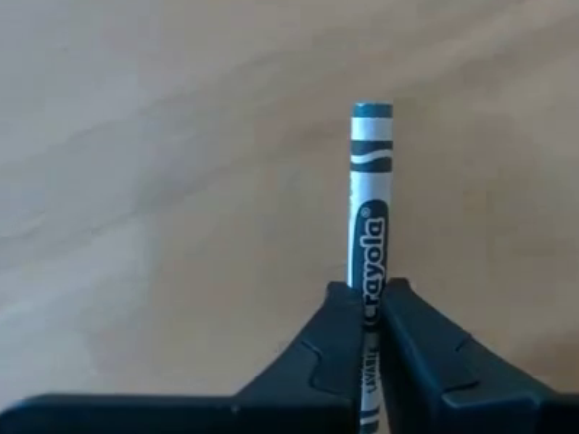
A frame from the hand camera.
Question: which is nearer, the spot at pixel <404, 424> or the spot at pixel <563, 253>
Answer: spot at pixel <404, 424>

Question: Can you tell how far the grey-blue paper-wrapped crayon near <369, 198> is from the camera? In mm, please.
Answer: 94

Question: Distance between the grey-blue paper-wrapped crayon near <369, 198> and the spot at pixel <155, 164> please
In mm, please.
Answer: 52

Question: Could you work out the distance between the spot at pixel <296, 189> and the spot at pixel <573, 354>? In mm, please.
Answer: 82

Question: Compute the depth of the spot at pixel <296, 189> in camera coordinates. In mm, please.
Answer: 112

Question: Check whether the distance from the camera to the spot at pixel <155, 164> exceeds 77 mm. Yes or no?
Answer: Yes.

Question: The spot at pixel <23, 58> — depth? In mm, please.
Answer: 111

